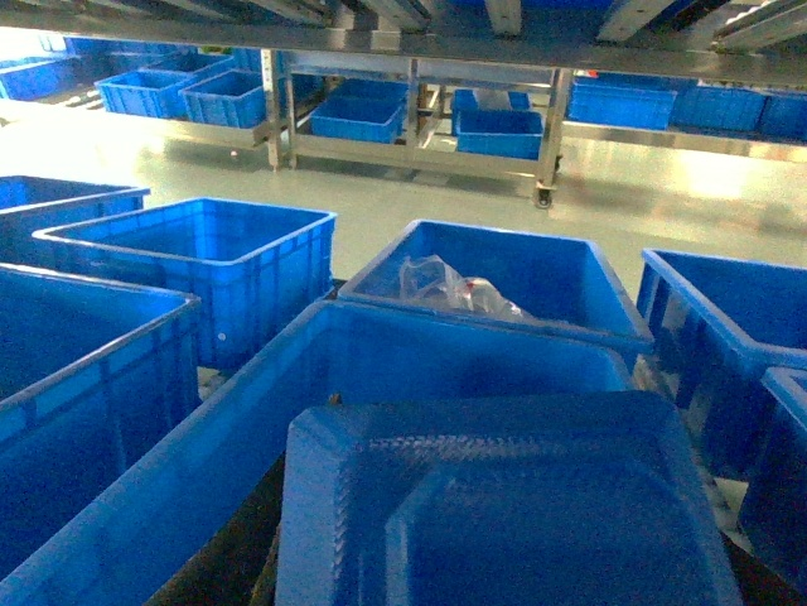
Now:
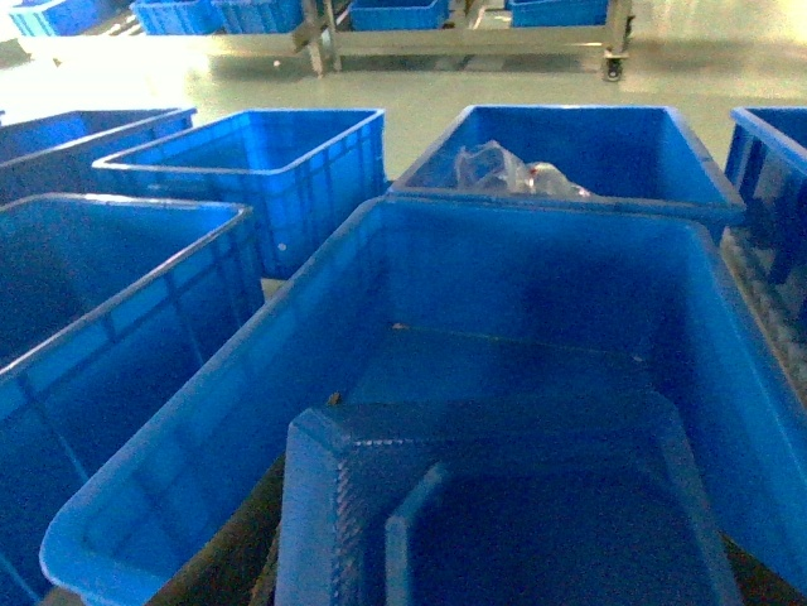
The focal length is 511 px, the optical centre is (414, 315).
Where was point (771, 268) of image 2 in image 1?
[677, 391]
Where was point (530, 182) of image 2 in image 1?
[467, 295]
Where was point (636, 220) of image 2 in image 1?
[561, 344]
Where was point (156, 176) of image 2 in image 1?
[100, 253]
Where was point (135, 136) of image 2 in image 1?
[81, 211]
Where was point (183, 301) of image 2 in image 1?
[114, 388]
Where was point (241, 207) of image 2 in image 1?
[189, 297]
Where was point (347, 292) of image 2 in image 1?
[287, 391]
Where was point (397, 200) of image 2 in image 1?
[345, 304]
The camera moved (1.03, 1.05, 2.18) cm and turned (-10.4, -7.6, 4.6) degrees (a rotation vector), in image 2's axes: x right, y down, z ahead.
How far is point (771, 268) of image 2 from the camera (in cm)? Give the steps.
Match in image 1: (677, 391)
Lens distortion: small
With the camera's turn undone = (677, 391) rotated by (10.4, 7.6, -4.6) degrees = (769, 274)
Shift in y = 274 - 268 = 6 px, too small to triangulate
Estimated depth ≈ 64.6 cm
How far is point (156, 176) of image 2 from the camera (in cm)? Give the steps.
Match in image 1: (100, 253)
Lens distortion: small
With the camera's turn undone = (100, 253) rotated by (10.4, 7.6, -4.6) degrees = (171, 186)
Shift in x = 171 - 156 = 15 px
Pixels from centre = 171 - 414 = -243 px
Depth = (focal length · move right - pixels from centre · move ahead) / shift = (511 · 1.03 - (-243) · 2.18) / 15 = (526.33 - (-529.74)) / 15 = 1056.07 / 15 = 70.4 cm
